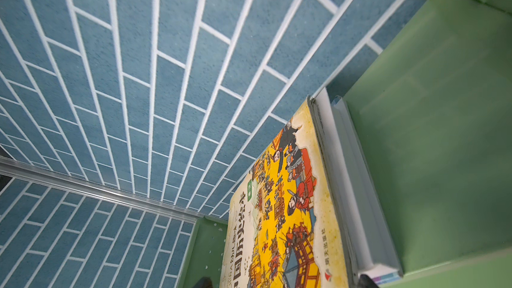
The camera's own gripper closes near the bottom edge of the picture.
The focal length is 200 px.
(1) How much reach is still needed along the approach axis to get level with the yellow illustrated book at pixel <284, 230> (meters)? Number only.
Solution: 0.085
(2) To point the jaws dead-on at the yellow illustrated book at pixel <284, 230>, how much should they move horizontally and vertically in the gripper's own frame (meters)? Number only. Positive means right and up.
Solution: [0.004, -0.048]
